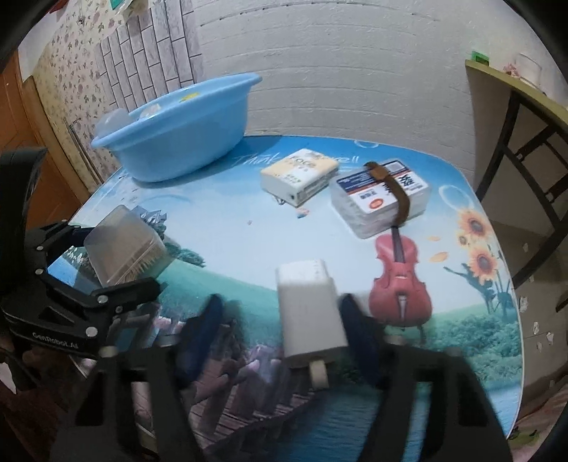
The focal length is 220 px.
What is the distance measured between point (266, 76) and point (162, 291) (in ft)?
2.317

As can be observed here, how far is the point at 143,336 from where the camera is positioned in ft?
0.379

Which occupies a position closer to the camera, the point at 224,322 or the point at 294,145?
the point at 224,322

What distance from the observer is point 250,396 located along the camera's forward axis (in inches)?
3.59

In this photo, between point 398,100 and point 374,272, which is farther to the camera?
point 398,100

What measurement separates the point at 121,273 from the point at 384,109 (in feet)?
2.485

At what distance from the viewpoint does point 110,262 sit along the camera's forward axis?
128 millimetres

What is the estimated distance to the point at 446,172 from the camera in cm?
20.4

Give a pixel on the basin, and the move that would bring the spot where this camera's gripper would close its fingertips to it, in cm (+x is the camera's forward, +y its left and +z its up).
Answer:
(178,139), offset (5.8, 10.6, 13.8)

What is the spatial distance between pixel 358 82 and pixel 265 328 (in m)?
0.704

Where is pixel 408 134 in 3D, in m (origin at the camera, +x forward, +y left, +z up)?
(0.585, -0.431, 0.356)

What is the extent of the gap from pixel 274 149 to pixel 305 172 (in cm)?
10.7

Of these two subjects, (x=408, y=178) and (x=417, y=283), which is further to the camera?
(x=408, y=178)

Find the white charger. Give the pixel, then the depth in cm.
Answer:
(307, 309), 9.1 cm

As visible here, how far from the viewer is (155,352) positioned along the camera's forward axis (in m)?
0.063

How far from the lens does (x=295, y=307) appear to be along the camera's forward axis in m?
0.092

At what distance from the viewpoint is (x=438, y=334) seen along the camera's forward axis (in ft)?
0.318

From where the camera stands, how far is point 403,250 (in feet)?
0.464

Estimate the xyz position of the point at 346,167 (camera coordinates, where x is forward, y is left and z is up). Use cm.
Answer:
(21.8, -7.0, 7.7)
